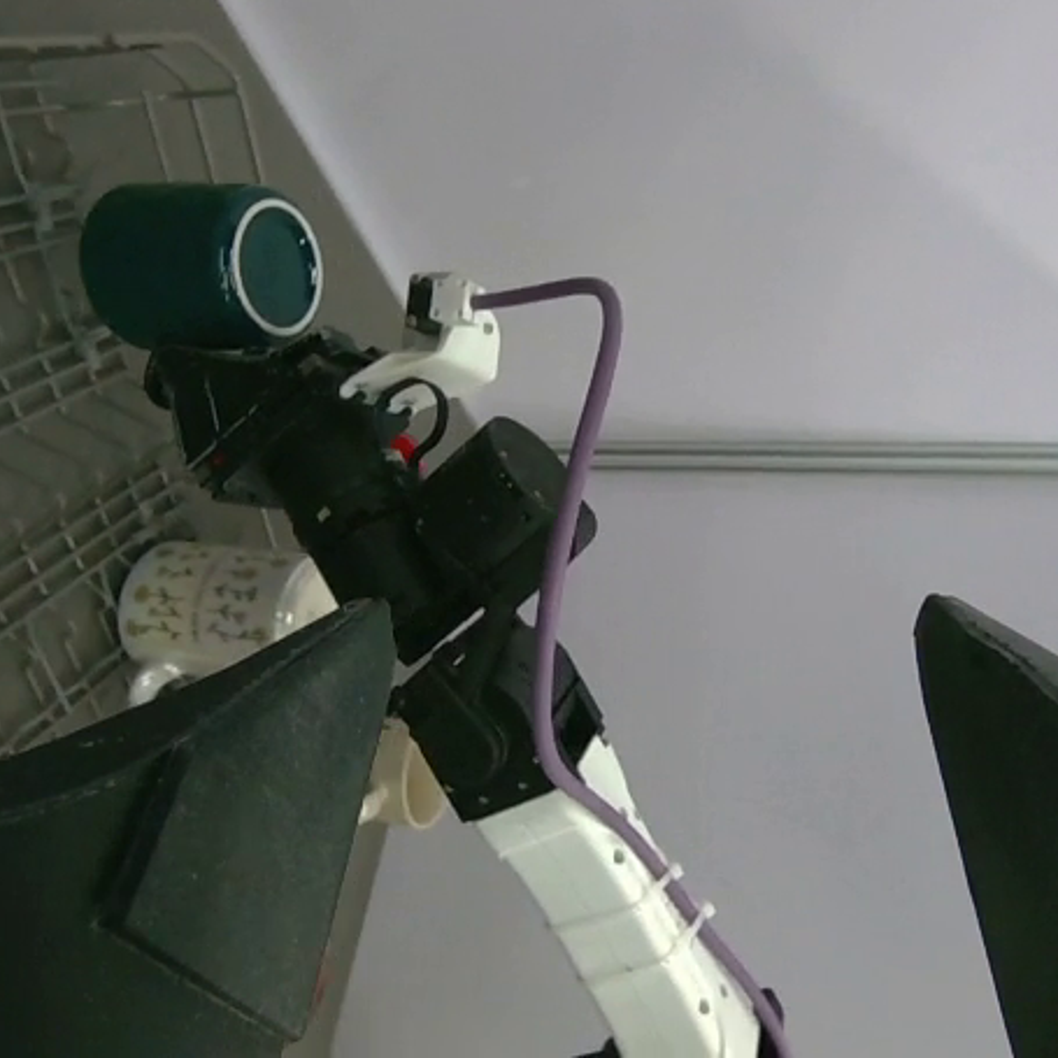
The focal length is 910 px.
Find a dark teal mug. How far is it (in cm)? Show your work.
Pixel: (201, 266)
Opposite edges: (201, 184), (201, 347)
Apparent span = 347 - 184 = 163 px
Actual span ≈ 8.2 cm
Distance from the camera = focal length × actual span / apparent span = 910 × 8.2 / 163 = 45.8 cm
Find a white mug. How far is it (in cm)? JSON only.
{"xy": [201, 603], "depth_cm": 56.0}
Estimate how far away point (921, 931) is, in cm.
83.8
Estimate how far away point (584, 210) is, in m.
0.839
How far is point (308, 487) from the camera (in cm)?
41.4
